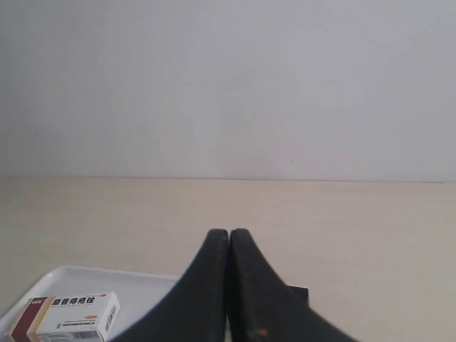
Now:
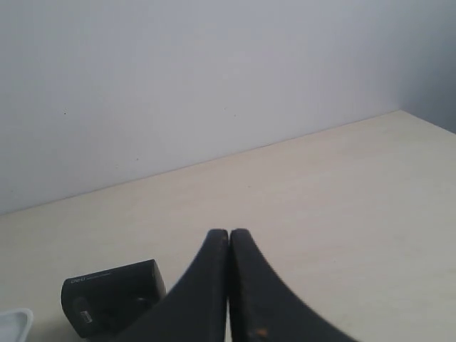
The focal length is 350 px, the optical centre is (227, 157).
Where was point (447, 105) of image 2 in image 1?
out of view
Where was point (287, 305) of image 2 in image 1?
on the gripper
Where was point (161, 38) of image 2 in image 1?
[353, 54]
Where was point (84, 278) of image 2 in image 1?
hidden
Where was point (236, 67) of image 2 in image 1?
[428, 95]
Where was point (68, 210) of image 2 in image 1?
[223, 191]
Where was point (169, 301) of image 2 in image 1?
on the gripper
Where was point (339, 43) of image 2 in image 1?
out of view
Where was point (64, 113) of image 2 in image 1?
[241, 108]
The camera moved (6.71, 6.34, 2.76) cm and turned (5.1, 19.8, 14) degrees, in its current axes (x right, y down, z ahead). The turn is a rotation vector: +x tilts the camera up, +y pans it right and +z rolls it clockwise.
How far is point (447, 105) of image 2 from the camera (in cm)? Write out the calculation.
Match in image 1: out of view, so can't triangulate
Depth by eye ≈ 72.6 cm
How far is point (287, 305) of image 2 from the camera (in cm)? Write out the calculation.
Match in image 1: it moves with the camera, so can't triangulate
Depth by eye ≈ 7.3 cm
